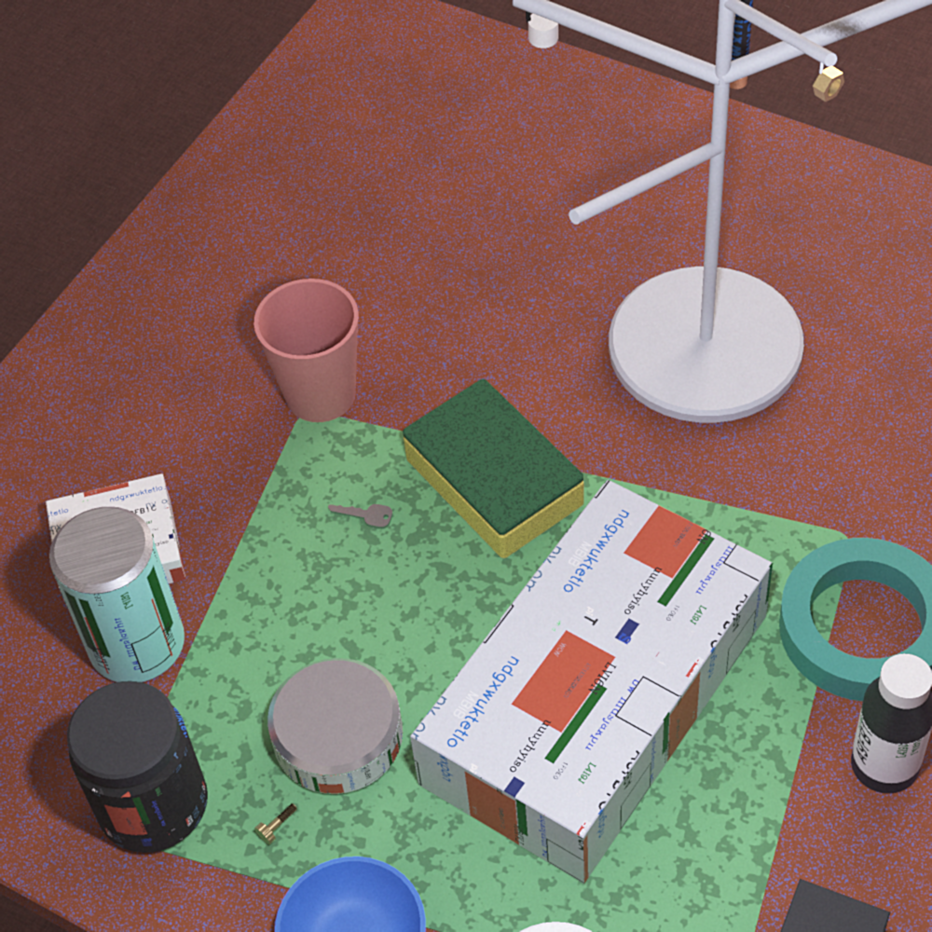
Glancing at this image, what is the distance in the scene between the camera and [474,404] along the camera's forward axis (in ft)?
4.58

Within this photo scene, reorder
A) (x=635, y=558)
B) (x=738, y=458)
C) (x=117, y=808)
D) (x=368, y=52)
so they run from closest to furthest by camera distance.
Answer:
(x=117, y=808) → (x=635, y=558) → (x=738, y=458) → (x=368, y=52)

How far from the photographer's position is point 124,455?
143.3 cm

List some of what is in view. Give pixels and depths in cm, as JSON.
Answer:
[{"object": "cap", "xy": [542, 32], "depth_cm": 128.9}, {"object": "key", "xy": [368, 514], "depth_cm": 138.4}]

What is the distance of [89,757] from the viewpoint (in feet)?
3.83

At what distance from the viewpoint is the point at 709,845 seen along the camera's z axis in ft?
4.02

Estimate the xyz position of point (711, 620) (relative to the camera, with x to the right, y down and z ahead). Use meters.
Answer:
(0.156, 0.098, 1.242)

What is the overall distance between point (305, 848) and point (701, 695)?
271mm

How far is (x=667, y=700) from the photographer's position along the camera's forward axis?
1210mm

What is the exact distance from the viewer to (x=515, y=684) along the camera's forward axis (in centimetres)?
122.3

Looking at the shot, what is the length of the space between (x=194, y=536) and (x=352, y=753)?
233 mm

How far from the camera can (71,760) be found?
119.0 cm

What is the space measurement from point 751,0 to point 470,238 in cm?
32.5

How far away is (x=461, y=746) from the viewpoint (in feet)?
3.93

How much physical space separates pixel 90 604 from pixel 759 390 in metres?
0.50

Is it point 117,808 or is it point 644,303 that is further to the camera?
point 644,303

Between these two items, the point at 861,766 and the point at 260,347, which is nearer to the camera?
the point at 861,766

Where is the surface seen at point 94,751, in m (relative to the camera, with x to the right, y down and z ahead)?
(-0.222, 0.171, 1.171)
